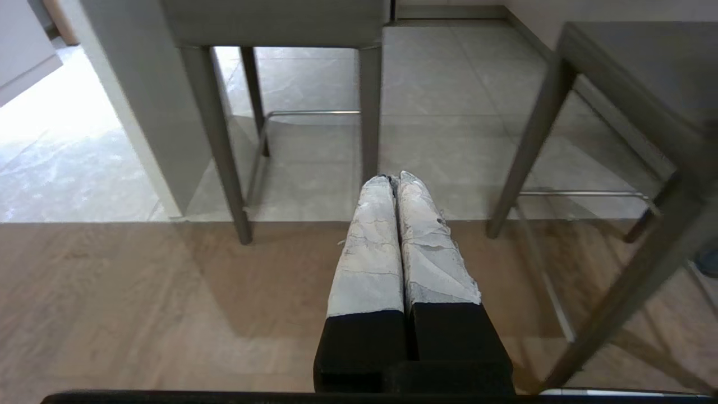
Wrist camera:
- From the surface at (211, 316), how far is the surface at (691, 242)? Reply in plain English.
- It comes to 893 mm.
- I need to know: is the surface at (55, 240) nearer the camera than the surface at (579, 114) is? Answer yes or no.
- Yes
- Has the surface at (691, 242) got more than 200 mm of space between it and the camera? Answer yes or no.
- Yes
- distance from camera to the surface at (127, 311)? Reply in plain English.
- It's 876 mm away.
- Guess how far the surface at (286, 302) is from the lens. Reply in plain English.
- Around 893 mm.
